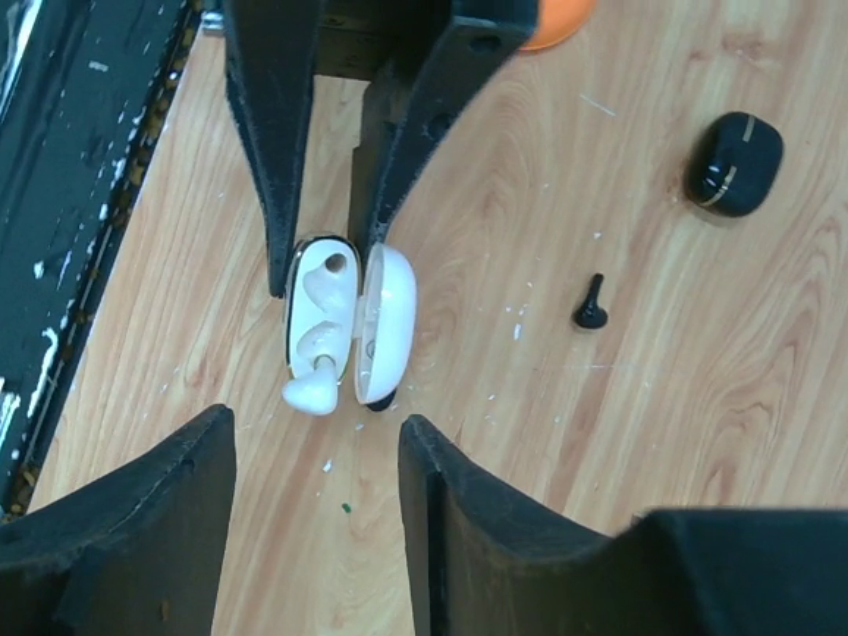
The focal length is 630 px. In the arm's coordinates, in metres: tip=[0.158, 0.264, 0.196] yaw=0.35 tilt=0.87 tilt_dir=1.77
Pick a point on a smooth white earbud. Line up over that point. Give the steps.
Smooth white earbud: at (308, 392)
Going straight down, the gripper lands at: (293, 402)
Offset right in the picture ≈ 0.005 m
Offset up in the picture ≈ 0.004 m
Picture right, in the arm's axes = (cos(yaw), sin(yaw)) = (cos(0.35), sin(0.35)) = (0.939, 0.343)
Picture up, in the arm's axes = (-sin(yaw), cos(yaw)) = (-0.343, 0.939)
Move = offset right × picture right + offset up × picture up = 0.005 × (0.939, 0.343) + 0.004 × (-0.343, 0.939) = (0.003, 0.005) m
Goal = tip + move = (0.158, 0.264) + (0.003, 0.005) = (0.161, 0.269) m
Length of the move = √(0.003² + 0.005²) = 0.006 m
Lined up already (within 0.02 m)? 0.006 < 0.02, so yes
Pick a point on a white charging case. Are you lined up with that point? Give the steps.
White charging case: at (339, 315)
Going straight down, the gripper lands at: (293, 402)
Offset right in the picture ≈ 0.016 m
Offset up in the picture ≈ 0.028 m
Picture right, in the arm's axes = (cos(yaw), sin(yaw)) = (cos(0.35), sin(0.35)) = (0.939, 0.343)
Picture up, in the arm's axes = (-sin(yaw), cos(yaw)) = (-0.343, 0.939)
Move = offset right × picture right + offset up × picture up = 0.016 × (0.939, 0.343) + 0.028 × (-0.343, 0.939) = (0.005, 0.032) m
Goal = tip + move = (0.158, 0.264) + (0.005, 0.032) = (0.163, 0.296) m
Length of the move = √(0.005² + 0.032²) = 0.032 m
Lined up (within 0.02 m)? 0.032 ≥ 0.02, so no
